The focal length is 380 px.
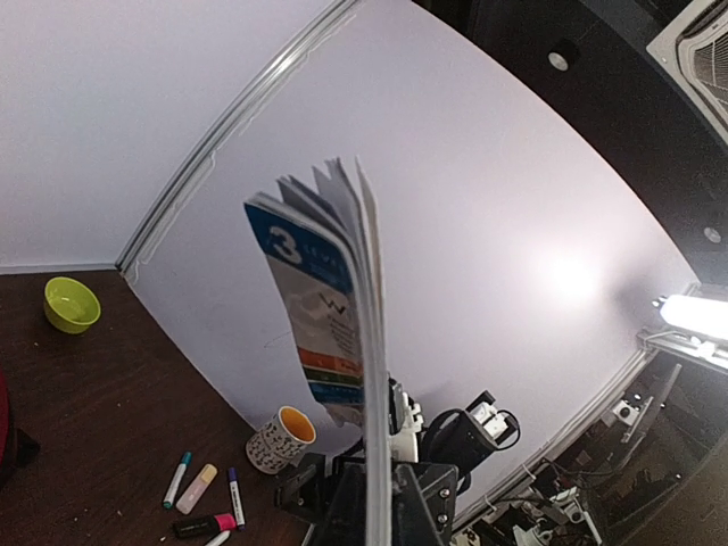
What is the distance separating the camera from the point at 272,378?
2.655 feet

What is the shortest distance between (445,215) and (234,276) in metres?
0.469

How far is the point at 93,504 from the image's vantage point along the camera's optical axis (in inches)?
13.56

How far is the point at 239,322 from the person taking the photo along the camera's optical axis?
0.814 metres

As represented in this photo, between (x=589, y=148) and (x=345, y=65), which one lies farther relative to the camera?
(x=345, y=65)

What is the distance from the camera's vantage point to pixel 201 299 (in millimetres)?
825

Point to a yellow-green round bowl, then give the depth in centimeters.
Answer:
[71, 304], 55.0 centimeters

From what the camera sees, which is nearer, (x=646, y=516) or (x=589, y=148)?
(x=589, y=148)

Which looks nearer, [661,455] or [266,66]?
[266,66]

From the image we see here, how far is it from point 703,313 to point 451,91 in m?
0.645

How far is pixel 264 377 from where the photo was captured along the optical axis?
812 mm

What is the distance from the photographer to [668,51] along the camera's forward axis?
1198mm

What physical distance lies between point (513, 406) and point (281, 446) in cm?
47.3

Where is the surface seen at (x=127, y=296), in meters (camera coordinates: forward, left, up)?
(0.746, 0.555, -0.027)

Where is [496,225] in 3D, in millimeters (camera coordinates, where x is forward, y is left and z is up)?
(728, -244, 116)

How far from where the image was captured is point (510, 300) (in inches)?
28.84

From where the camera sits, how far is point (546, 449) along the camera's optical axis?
0.712 metres

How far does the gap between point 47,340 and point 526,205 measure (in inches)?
35.97
